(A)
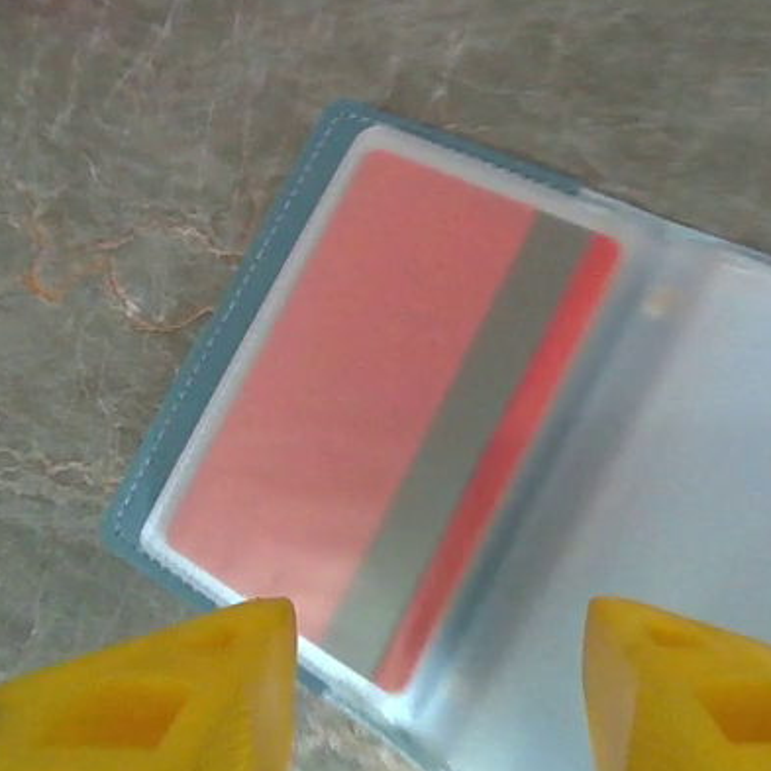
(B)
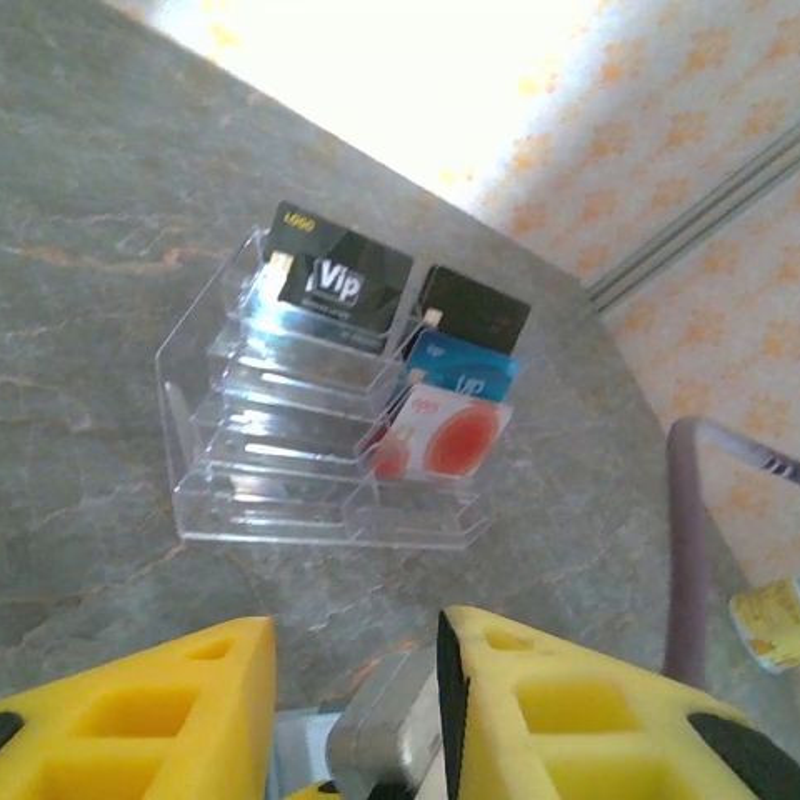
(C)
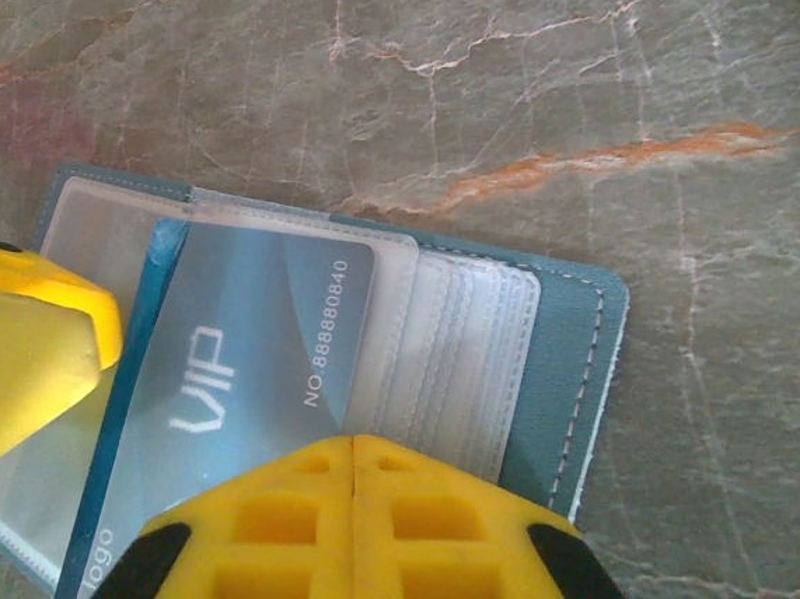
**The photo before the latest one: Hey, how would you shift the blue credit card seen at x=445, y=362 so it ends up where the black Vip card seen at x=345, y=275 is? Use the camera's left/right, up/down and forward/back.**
5.4 centimeters left, then 4.0 centimeters up, then 3.7 centimeters back.

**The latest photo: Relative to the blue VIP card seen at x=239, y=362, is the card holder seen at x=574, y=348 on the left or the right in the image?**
Right.

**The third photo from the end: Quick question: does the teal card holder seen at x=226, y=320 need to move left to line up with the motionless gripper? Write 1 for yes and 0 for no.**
0

